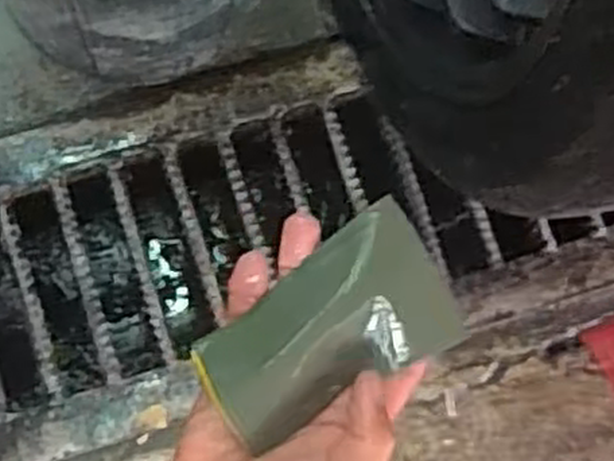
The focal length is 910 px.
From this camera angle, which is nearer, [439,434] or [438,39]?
[438,39]

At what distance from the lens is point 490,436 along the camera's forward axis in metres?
0.810

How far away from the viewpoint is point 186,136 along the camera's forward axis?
83.5 centimetres

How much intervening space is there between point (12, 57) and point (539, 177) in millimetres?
503

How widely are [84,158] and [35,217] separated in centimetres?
14.0

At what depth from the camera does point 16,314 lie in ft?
3.000

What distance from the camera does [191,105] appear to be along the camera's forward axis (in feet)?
2.733

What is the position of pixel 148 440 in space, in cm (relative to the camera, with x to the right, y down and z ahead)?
(-13.7, 18.1, 78.1)

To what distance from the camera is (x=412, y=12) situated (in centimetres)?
72.5

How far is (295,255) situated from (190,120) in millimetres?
427

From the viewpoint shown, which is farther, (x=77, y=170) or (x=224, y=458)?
(x=77, y=170)

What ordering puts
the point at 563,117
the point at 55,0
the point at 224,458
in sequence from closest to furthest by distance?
1. the point at 224,458
2. the point at 563,117
3. the point at 55,0

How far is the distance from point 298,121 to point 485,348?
0.994ft

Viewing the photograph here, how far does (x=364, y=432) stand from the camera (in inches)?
16.17

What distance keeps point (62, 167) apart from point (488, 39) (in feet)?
1.280

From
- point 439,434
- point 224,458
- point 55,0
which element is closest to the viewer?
point 224,458

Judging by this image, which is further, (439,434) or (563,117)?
(439,434)

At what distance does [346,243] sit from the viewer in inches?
16.92

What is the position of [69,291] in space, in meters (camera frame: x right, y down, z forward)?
(-0.244, 0.063, 0.922)

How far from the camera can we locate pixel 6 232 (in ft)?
2.591

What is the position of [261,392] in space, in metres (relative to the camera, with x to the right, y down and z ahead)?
(-0.022, 0.077, 0.434)

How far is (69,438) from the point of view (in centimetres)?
76.9

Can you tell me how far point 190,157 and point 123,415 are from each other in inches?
11.88
